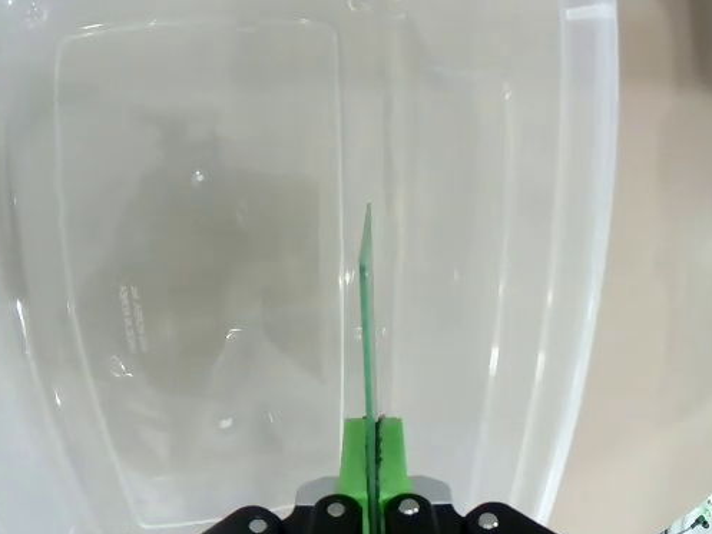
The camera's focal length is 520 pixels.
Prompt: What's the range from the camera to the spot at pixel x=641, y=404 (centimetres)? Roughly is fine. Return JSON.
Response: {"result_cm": 34}

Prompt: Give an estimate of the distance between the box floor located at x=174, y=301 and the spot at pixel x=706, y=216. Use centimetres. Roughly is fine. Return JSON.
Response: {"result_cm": 35}

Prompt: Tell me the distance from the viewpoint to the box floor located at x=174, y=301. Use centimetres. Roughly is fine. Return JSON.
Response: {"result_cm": 20}

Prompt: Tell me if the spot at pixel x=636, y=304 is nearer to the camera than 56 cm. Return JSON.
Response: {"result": true}

